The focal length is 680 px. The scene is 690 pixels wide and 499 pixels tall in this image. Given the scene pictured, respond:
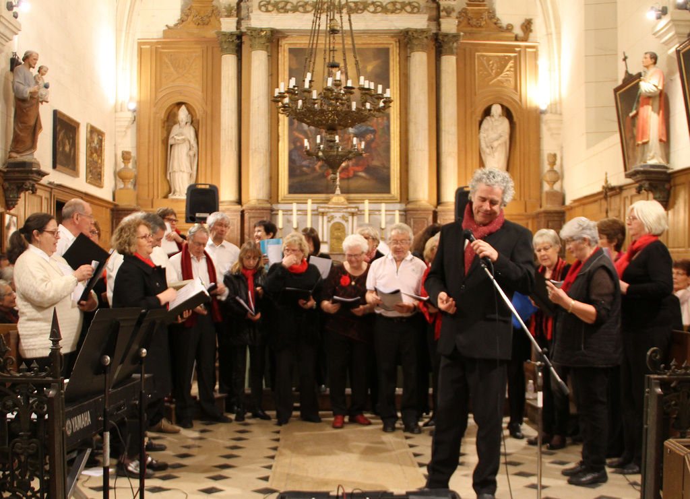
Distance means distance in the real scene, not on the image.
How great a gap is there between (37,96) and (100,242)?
3.44 meters

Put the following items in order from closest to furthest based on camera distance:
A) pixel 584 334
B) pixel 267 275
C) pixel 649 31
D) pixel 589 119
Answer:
pixel 584 334 → pixel 267 275 → pixel 649 31 → pixel 589 119

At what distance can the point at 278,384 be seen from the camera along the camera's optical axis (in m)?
5.44

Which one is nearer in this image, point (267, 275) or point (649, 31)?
point (267, 275)

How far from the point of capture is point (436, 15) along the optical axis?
1198cm

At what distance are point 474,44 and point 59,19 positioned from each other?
6865 mm

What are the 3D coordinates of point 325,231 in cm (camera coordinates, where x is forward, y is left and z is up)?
(1144, 32, 30)

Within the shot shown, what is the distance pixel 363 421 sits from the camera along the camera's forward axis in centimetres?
535

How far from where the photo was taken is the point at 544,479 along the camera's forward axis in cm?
389

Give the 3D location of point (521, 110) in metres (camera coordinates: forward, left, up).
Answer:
(12.23, -3.20, 2.51)

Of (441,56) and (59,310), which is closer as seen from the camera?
(59,310)

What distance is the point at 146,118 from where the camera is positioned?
39.5 ft

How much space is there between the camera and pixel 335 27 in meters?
8.23

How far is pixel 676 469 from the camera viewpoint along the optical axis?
89.9 inches

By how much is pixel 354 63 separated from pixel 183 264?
7.38 meters

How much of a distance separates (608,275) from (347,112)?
4778mm

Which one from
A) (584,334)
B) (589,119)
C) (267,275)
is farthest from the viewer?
(589,119)

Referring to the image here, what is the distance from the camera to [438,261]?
3410 mm

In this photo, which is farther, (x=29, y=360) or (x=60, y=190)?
(x=60, y=190)

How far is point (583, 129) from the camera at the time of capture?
10820 millimetres

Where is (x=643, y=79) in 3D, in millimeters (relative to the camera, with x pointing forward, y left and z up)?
(7867, -3473, 1974)

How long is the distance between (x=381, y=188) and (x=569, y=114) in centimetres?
343

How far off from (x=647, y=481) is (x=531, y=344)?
2288 mm
